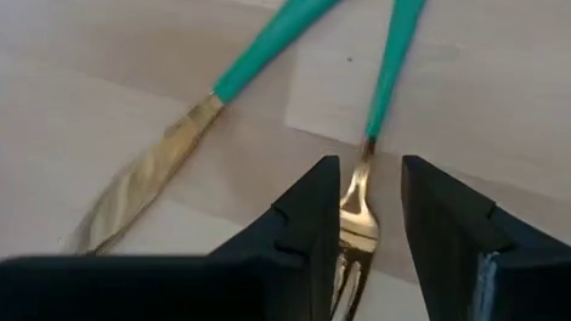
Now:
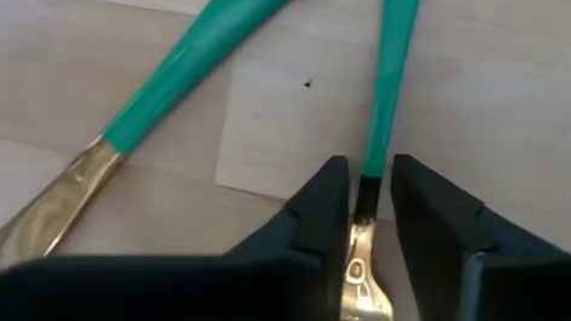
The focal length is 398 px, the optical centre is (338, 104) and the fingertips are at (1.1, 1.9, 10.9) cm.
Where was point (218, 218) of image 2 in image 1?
[287, 148]
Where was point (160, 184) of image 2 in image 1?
[250, 125]
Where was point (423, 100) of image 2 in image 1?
[428, 76]
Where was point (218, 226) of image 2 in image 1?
[288, 158]
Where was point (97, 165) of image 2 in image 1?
[204, 113]
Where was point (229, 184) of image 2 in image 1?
[296, 127]
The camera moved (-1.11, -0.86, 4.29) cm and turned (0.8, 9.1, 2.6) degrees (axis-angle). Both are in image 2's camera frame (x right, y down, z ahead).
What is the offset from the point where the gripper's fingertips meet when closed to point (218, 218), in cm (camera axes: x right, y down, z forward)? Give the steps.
In image 1: (287, 148)
Lens distortion: small
Without the rotation = (287, 148) rotated by (-0.8, -9.1, -2.6) degrees = (223, 159)
Parallax in y = 159 - 218 = -59 px
Pixels from centre = 159 - 104 = 55 px
Depth = (focal length · move down - pixels from centre · move ahead) / parallax = (398 · (-0.86) - 55 · 4.29) / (-59) = (-342.28 - 235.95) / (-59) = -578.23 / (-59) = 9.8 cm
Right of the camera = (x - centre x) · depth / focal length = (218 - 338) · 9.8 / 398 = -3.0 cm
Down from the camera = (y - centre y) · depth / focal length = (218 - 104) · 9.8 / 398 = 2.8 cm
Offset = (right, down, depth) - fingertips = (-3.0, 2.8, 9.8) - (1.1, 1.9, 10.9) = (-4.1, 0.9, -1.1) cm
Between the fingers? maybe
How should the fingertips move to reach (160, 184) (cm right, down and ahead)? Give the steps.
In image 1: (250, 125)
Lens distortion: small
Without the rotation = (250, 125) rotated by (-0.8, -9.1, -2.6) degrees = (182, 137)
Parallax in y = 137 - 184 = -47 px
Pixels from centre = 137 - 104 = 33 px
Depth = (focal length · move down - pixels from centre · move ahead) / parallax = (398 · (-0.86) - 33 · 4.29) / (-47) = (-342.28 - 141.57) / (-47) = -483.85 / (-47) = 10.3 cm
Right of the camera = (x - centre x) · depth / focal length = (160 - 338) · 10.3 / 398 = -4.6 cm
Down from the camera = (y - centre y) · depth / focal length = (184 - 104) · 10.3 / 398 = 2.1 cm
Offset = (right, down, depth) - fingertips = (-4.6, 2.1, 10.3) - (1.1, 1.9, 10.9) = (-5.7, 0.2, -0.6) cm
Between the fingers? no
